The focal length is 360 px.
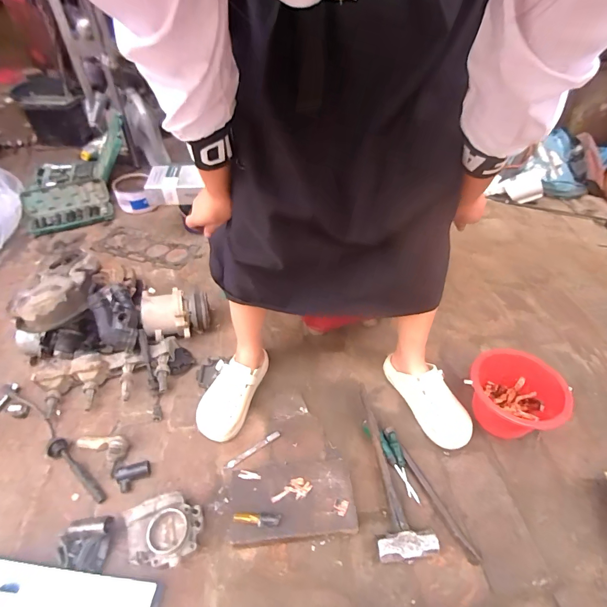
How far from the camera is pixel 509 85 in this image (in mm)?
321

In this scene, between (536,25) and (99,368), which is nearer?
(536,25)

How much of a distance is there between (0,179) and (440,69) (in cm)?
156.5

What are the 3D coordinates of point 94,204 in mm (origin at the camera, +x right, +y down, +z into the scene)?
(-787, -374, 1345)

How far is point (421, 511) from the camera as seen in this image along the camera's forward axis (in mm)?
687

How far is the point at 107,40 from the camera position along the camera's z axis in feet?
4.728

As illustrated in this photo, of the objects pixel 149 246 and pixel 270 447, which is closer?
pixel 270 447

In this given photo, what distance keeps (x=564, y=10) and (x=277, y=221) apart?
363mm

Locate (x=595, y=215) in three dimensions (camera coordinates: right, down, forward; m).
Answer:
(1.137, -0.341, 1.389)

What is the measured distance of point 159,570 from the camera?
1.990 ft

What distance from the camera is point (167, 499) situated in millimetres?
644

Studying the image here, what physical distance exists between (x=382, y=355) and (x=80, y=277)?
0.814 metres

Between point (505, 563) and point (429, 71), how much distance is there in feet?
2.573

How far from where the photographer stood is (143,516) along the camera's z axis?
24.78 inches

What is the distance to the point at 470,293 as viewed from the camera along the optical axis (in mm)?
1110

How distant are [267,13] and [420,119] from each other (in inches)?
8.56

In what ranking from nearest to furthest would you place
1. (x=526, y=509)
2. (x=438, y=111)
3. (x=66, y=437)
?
1. (x=438, y=111)
2. (x=526, y=509)
3. (x=66, y=437)

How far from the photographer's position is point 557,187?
1.452 metres

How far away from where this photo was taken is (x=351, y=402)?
2.781ft

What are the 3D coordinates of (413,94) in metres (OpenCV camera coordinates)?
(0.138, -0.263, 0.450)

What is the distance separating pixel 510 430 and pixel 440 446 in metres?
0.150

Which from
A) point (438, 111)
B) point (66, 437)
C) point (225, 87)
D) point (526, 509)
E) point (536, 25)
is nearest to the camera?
point (536, 25)

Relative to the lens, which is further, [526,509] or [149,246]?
[149,246]
